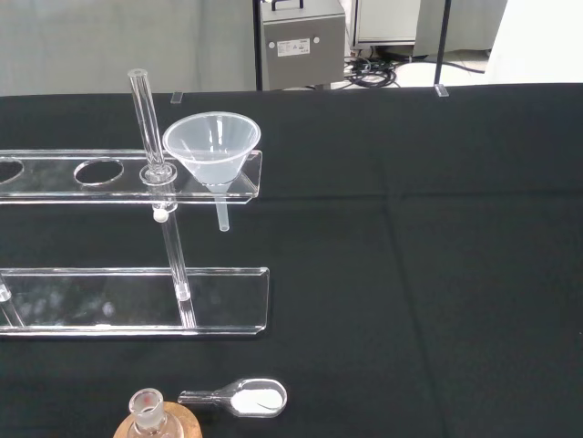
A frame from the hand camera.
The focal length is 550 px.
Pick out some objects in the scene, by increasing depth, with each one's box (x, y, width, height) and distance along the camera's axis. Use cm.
clear glass flask: [127, 389, 57, 49], 46.1 cm
clear glass tube: [128, 68, 36, 105], 47.9 cm
clear plastic funnel: [162, 112, 99, 119], 54.2 cm
glass weighing scoop: [178, 379, 109, 39], 55.4 cm
clear glass tube: [161, 212, 35, 116], 57.5 cm
clear acrylic rack: [0, 69, 270, 268], 64.5 cm
clear glass tube: [0, 275, 25, 52], 64.8 cm
gray metal box: [261, 0, 84, 89], 218.2 cm

